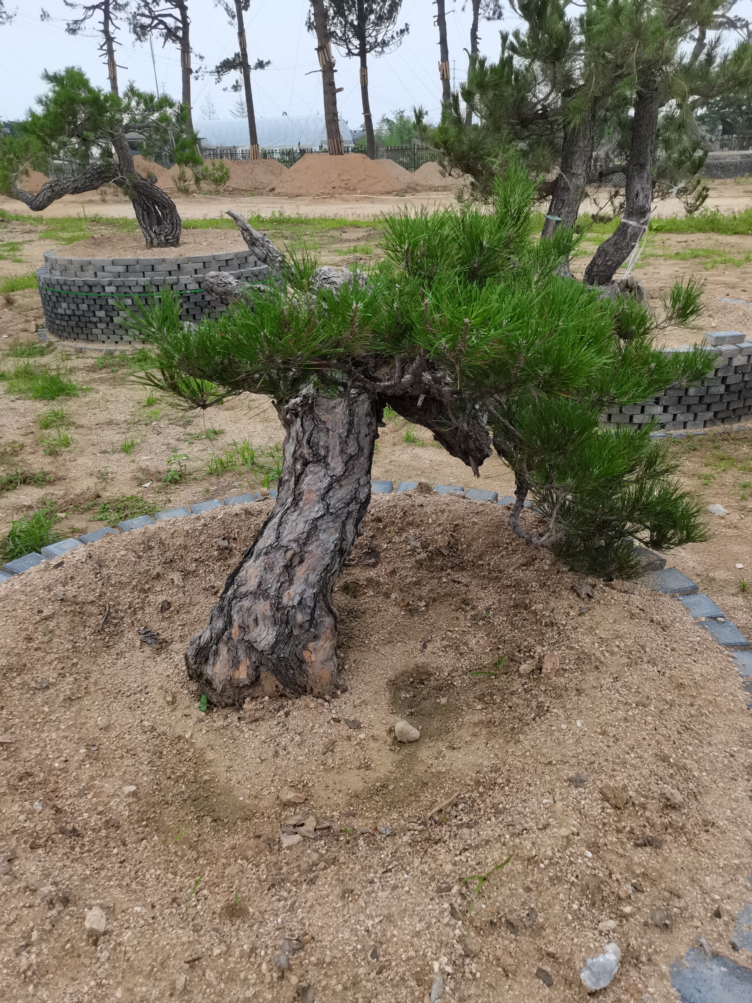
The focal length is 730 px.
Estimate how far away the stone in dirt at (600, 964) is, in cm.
151.4
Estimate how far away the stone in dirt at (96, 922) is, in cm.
165.8
